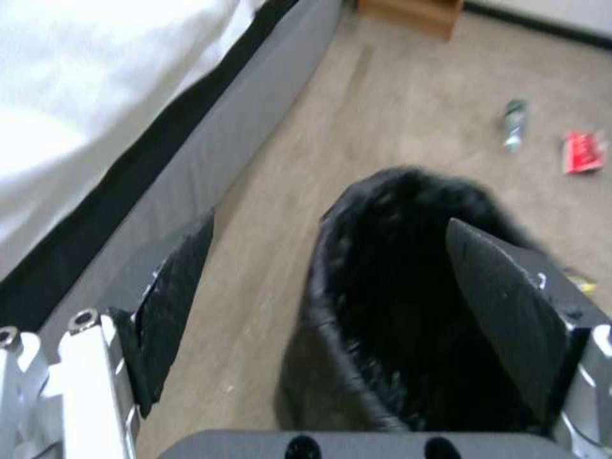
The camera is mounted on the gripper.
Pick the nearer of the spot at [516, 186] and the spot at [449, 25].

The spot at [516, 186].

Pick the nearer of the spot at [561, 248] and the spot at [160, 69].

The spot at [160, 69].

Pick the nearer of the spot at [262, 95] and the spot at [429, 283].

The spot at [429, 283].

Measure the spot at [516, 186] to the spot at [262, 95], straight line. I need it in centimetres.

Around 69.6 cm.

Guess how far the spot at [188, 386] is from the lens. I need it in centimetres.

Around 49.5 cm.

What distance separates the spot at [160, 69] from the spot at [188, 386] in centimetres?

Around 36.3 cm.

